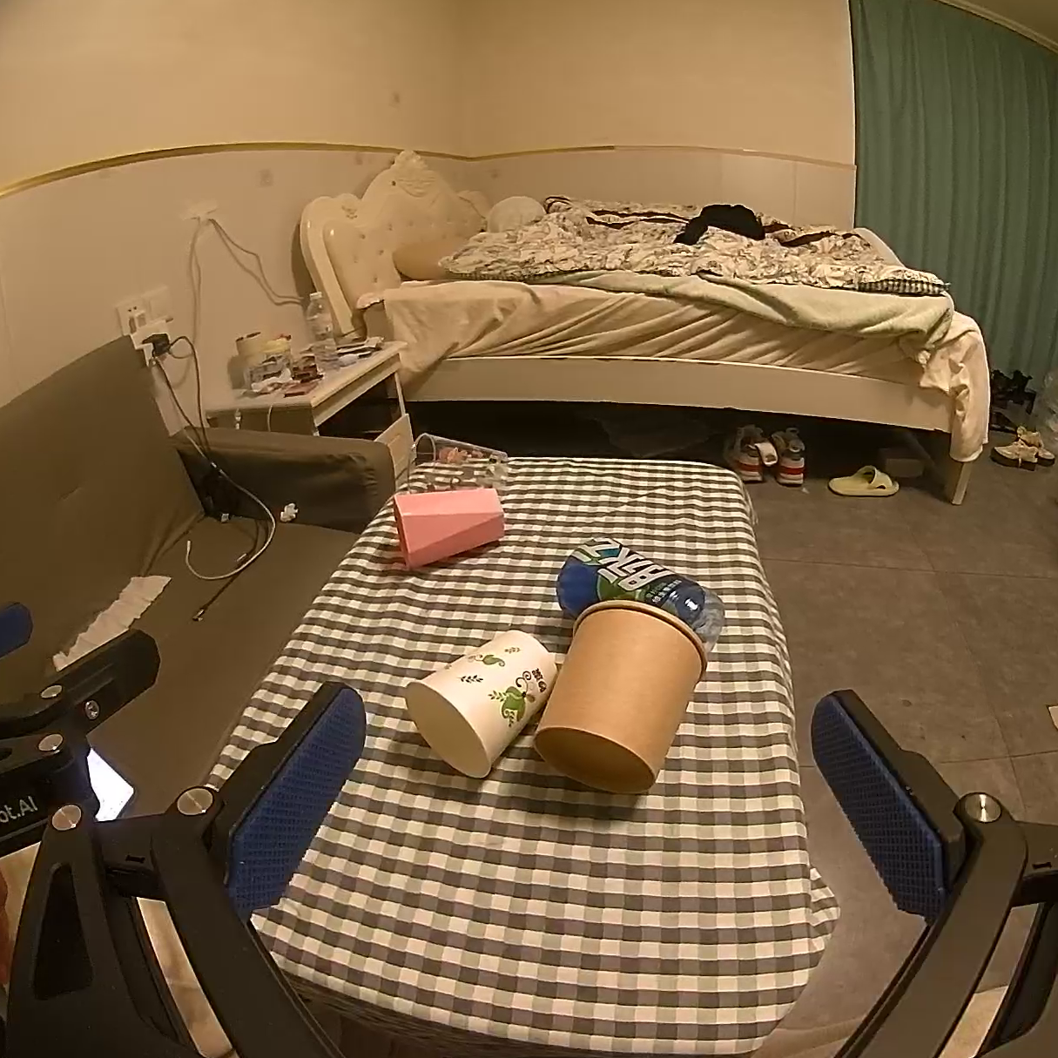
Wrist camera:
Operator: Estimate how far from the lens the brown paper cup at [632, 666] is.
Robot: 11.4 inches.
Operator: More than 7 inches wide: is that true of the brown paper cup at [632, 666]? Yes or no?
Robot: No.
